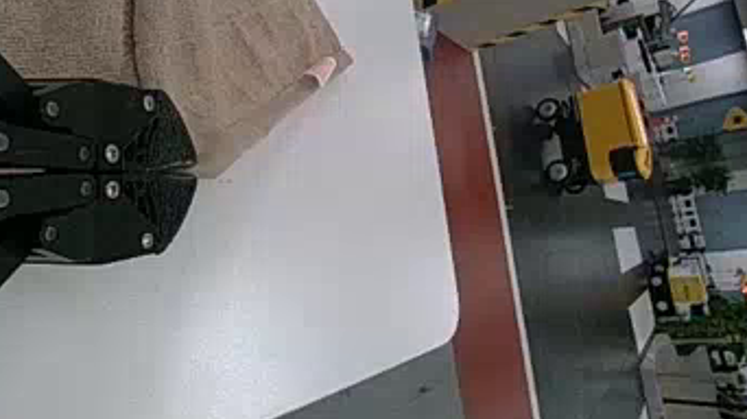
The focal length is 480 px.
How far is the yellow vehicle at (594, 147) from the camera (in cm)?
376.7
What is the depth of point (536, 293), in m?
3.167
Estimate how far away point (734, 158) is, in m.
11.614
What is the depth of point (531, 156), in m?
3.733
